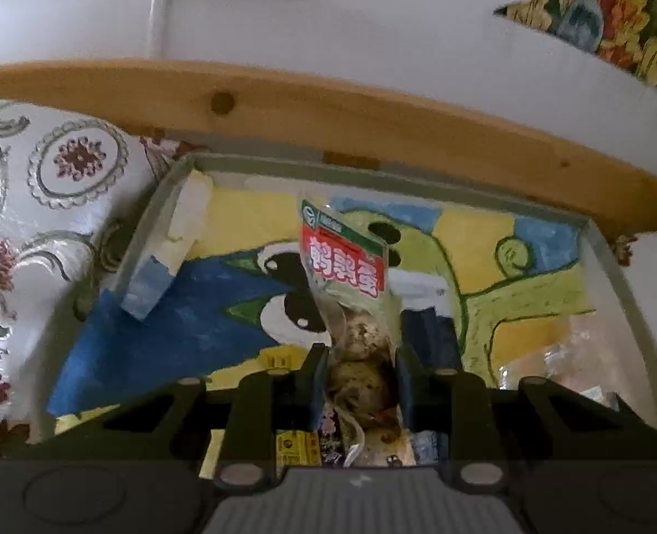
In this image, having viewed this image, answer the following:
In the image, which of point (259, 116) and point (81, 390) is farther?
point (259, 116)

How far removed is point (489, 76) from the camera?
326 millimetres

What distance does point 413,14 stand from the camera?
0.983 ft

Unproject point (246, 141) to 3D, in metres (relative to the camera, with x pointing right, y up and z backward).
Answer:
(-0.066, 0.097, -0.305)

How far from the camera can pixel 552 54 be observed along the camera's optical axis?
30.5cm

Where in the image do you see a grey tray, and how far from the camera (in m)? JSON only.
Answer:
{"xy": [615, 271], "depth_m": 0.275}

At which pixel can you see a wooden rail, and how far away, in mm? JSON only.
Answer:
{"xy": [359, 116], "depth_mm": 293}

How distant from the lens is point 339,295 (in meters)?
0.16

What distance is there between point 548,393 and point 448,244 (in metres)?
0.23

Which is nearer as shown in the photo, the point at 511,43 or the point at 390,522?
the point at 390,522

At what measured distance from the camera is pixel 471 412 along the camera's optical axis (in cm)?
8.1

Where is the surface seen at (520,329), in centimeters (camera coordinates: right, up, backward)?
(13.3, -4.5, -26.2)

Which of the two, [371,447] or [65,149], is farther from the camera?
[65,149]

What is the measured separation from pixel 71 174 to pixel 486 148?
1.001ft

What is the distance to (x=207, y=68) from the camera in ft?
0.92

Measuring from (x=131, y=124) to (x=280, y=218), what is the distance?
15.1 centimetres

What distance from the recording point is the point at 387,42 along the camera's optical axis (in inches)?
12.47

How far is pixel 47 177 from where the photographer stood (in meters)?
0.21

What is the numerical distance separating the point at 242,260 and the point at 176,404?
0.19 m
